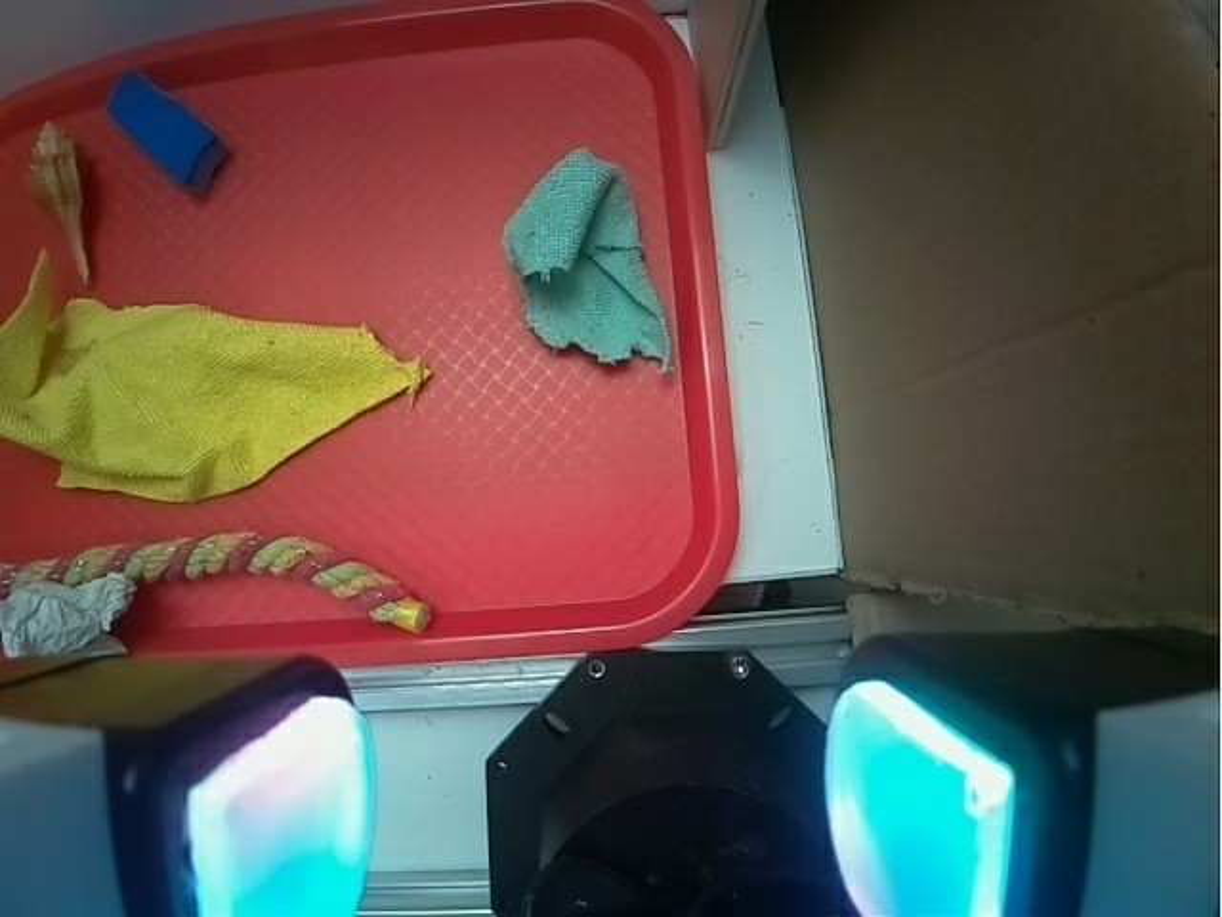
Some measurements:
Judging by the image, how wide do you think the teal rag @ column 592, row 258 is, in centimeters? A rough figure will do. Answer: Around 5 cm.
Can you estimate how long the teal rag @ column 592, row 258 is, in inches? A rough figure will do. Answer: Around 3 in.
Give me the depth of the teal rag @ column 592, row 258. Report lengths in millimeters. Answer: Around 274 mm.
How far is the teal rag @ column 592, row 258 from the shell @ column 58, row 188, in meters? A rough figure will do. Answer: Around 0.25 m.
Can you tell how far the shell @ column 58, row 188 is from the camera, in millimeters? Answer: Around 271 mm.
